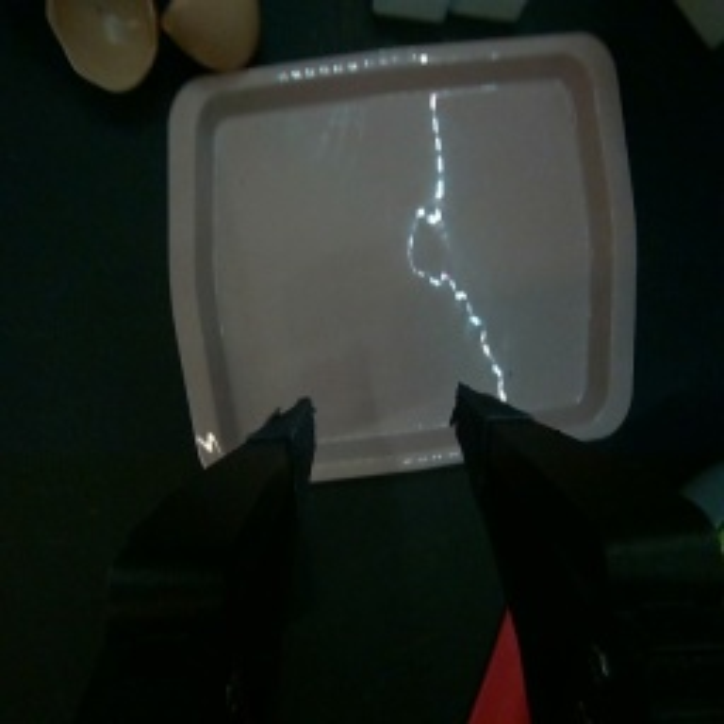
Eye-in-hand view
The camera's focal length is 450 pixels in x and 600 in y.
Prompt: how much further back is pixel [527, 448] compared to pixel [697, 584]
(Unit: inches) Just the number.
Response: 1.2

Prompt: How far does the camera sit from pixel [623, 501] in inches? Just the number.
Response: 3.1

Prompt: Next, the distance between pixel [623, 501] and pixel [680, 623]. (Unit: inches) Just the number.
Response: 0.6

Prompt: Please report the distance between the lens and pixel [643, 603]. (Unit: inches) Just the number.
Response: 2.8

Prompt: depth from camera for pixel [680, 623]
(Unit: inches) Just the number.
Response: 2.7

